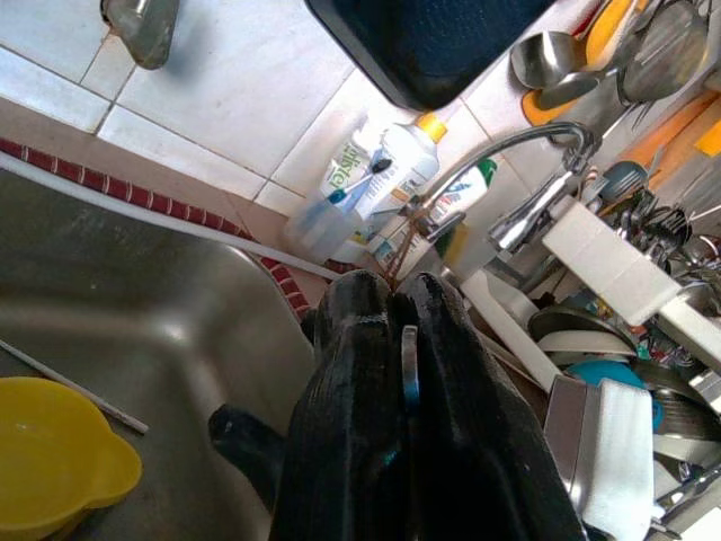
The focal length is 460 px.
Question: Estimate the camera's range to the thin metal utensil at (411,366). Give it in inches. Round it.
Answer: 3 inches

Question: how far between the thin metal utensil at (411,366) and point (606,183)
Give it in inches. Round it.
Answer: 32 inches

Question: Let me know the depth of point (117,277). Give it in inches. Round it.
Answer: 16 inches

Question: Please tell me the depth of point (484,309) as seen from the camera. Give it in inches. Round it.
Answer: 33 inches

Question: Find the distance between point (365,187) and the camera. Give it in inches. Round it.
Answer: 19 inches

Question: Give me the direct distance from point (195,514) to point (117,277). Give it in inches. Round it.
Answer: 9 inches

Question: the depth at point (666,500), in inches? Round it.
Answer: 28 inches

